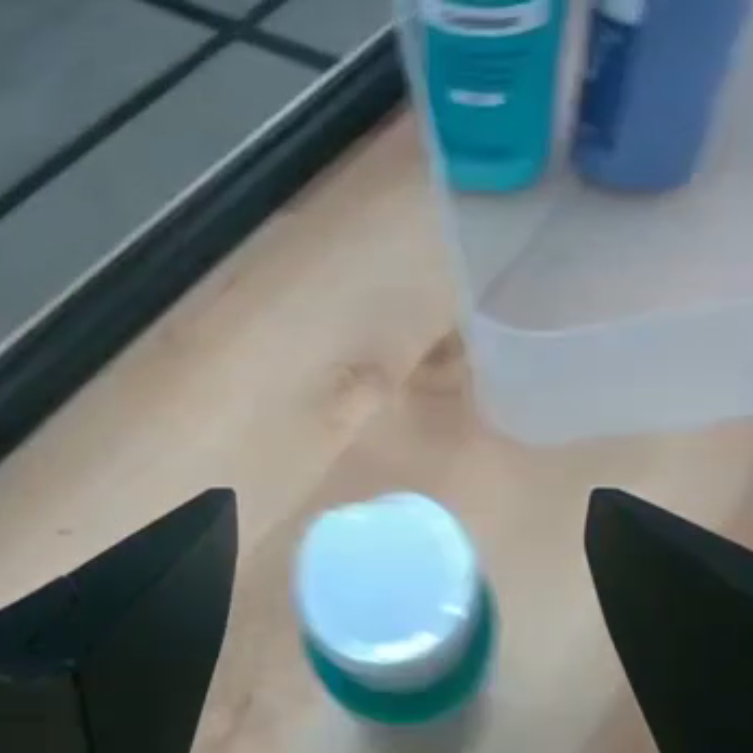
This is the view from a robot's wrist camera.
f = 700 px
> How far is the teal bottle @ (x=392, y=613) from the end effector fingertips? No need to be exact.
It measures 1 in.
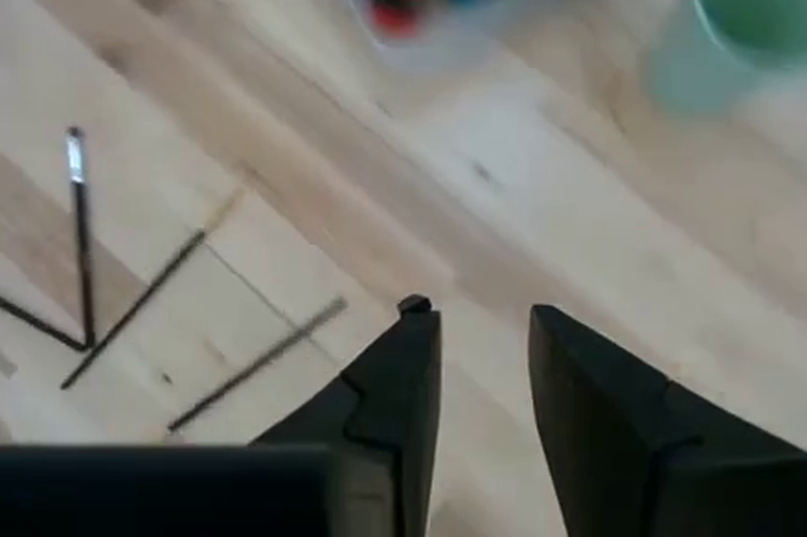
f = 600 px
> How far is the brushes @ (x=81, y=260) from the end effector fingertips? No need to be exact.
It measures 14 in.
